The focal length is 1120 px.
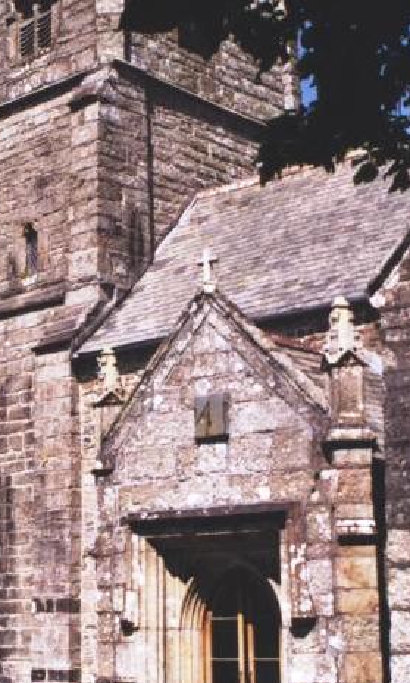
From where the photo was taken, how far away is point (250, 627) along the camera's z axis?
13.3m

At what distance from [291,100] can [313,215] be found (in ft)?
24.9

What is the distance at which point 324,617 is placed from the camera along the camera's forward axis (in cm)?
1184

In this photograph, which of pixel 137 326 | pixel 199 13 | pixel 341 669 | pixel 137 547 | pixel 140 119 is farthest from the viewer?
pixel 140 119

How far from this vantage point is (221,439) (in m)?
13.3

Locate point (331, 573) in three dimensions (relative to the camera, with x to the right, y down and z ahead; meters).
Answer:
(1.33, 2.45, 11.87)

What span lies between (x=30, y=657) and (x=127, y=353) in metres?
5.38

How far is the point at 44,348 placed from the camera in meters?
18.4

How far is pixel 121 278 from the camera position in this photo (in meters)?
19.3

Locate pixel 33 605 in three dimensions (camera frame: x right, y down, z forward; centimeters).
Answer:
(-280, 431, 1814)

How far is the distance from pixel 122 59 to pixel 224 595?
35.4ft

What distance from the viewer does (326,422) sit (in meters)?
12.3

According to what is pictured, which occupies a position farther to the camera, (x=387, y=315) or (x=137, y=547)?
(x=137, y=547)

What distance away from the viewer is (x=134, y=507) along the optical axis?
544 inches

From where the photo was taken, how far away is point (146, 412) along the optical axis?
14040 millimetres

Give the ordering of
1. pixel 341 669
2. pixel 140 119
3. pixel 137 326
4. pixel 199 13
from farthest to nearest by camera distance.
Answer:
pixel 140 119 > pixel 137 326 > pixel 341 669 > pixel 199 13

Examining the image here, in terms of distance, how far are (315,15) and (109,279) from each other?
1416 cm

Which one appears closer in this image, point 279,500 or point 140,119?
point 279,500

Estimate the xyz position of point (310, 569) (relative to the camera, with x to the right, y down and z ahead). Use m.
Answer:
(1.13, 2.44, 12.05)

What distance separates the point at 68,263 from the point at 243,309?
4737mm

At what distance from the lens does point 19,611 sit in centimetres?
1854

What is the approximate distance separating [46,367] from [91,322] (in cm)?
106

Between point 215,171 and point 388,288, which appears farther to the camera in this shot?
point 215,171
